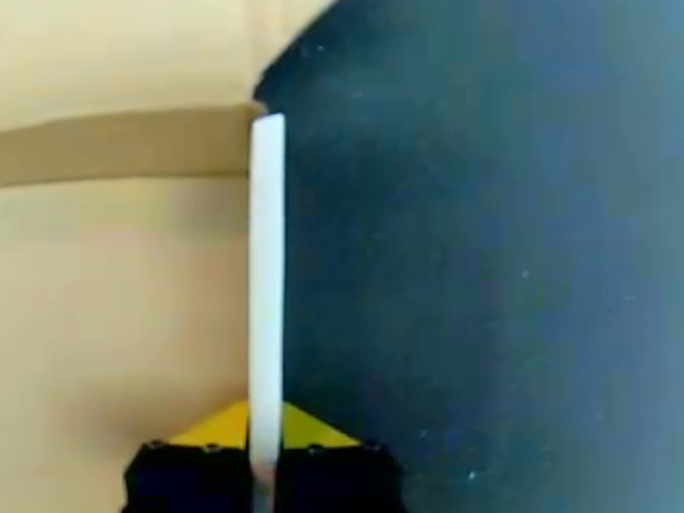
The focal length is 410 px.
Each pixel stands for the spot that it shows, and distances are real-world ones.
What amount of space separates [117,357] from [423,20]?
144 millimetres

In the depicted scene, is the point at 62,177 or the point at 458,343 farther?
the point at 458,343

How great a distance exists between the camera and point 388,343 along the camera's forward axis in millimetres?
114

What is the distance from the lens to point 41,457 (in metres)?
0.089

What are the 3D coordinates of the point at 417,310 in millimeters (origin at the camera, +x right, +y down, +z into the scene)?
(22, 16, 116)

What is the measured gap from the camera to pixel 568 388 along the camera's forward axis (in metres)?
0.127

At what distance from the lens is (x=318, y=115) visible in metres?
0.113

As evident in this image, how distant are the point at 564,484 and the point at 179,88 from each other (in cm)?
19.7

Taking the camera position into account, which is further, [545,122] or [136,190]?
[545,122]

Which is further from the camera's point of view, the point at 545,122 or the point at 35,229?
the point at 545,122

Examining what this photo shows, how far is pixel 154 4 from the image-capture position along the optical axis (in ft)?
0.332

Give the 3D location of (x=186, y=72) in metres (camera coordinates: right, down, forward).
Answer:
(-0.042, -0.053, 0.102)

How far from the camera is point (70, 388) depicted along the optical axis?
0.092 metres

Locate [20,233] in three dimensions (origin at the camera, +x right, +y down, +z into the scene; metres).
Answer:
(-0.093, -0.007, 0.091)

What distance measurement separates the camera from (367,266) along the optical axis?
0.372ft

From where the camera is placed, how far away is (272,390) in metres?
0.075

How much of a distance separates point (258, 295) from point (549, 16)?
0.534 feet

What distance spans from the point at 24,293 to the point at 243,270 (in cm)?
6.7

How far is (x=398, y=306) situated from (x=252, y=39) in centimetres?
8.9

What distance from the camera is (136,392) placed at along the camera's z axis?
0.096m

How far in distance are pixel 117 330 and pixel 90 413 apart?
0.090 ft
